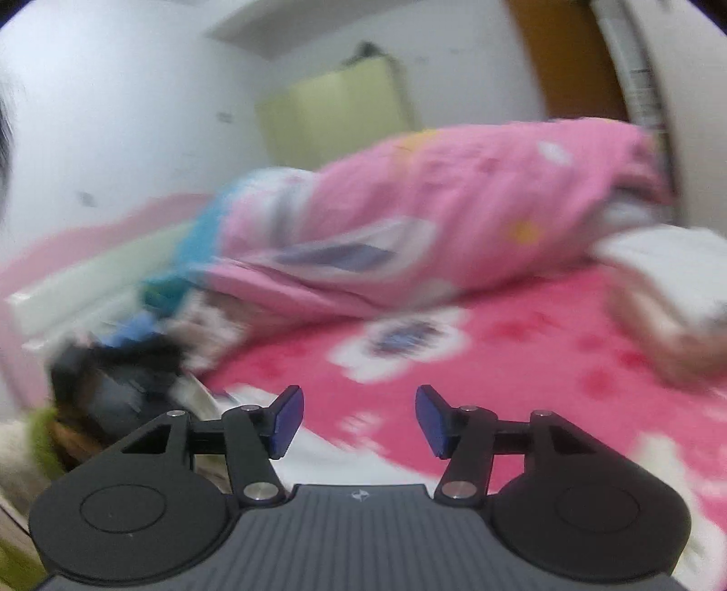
Operator: For the headboard located at (x=91, y=273) and the sheet located at (x=523, y=364), which is farther from the camera?
Robot: headboard
Operator: how far away is point (x=303, y=192) from the headboard located at (x=91, y=273)
Give it in centimetres.
Robot: 109
Operator: How far is point (x=131, y=282) from me, looking through this camera (centimetres)?
Robot: 130
Operator: camera to point (x=321, y=358) distance pls
Give it in centimetres.
Robot: 67
Operator: What is the true 3D distance from the sheet located at (x=523, y=364) to point (x=131, y=282) (centimetres)?
Robot: 154
Operator: Tell me how far into the scene point (x=230, y=125) sits, measured from the camera. Give it in centimetres.
Robot: 205
